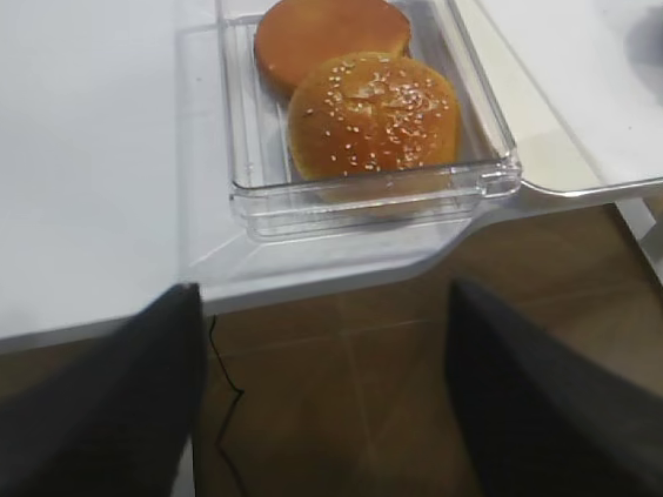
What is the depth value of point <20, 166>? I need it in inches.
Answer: 12.7 in
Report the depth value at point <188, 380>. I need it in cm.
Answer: 11.0 cm
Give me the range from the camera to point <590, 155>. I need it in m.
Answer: 0.329 m
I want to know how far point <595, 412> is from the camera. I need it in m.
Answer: 0.071 m
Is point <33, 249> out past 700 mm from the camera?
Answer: no
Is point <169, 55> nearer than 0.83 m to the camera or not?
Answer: yes
